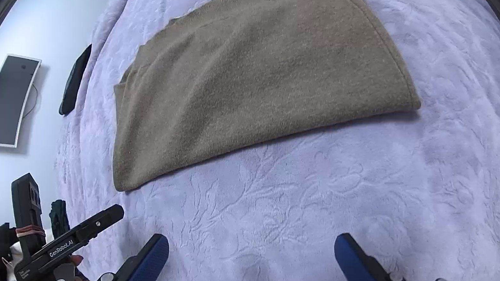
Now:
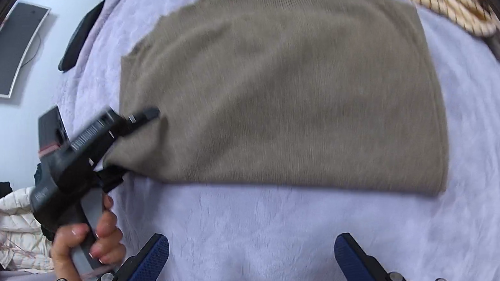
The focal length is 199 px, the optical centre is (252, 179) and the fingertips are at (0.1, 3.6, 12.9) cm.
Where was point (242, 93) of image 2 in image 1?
[208, 80]
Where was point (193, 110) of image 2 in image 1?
[174, 107]
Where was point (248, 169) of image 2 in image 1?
[224, 136]
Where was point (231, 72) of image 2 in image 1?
[199, 68]
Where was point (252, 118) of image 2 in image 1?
[220, 96]
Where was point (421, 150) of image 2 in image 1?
[376, 72]
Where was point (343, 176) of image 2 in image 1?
[307, 115]
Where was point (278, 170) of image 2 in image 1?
[249, 129]
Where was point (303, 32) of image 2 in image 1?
[249, 20]
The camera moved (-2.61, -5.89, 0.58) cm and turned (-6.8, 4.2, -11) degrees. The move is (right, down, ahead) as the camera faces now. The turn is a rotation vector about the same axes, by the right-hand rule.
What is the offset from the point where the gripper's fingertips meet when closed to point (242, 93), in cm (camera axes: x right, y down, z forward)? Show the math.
In image 1: (208, 80)
Lens distortion: too large to triangulate
Estimated depth ≈ 16.3 cm
Right of the camera ≈ -0.9 cm
Down from the camera ≈ -7.5 cm
Offset = (right, down, depth) − fingertips = (-0.9, -7.5, 16.3) − (0.1, 3.6, 12.9) = (-1.0, -11.1, 3.4) cm
Would closing now pinch that exact spot? no
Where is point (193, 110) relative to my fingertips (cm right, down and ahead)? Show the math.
In image 1: (174, 107)
Lens distortion: too large to triangulate
Estimated depth ≈ 18.2 cm
Right of the camera ≈ -5.9 cm
Down from the camera ≈ -6.9 cm
Offset = (right, down, depth) − fingertips = (-5.9, -6.9, 18.2) − (0.1, 3.6, 12.9) = (-6.0, -10.5, 5.3) cm
Would closing now pinch that exact spot? no
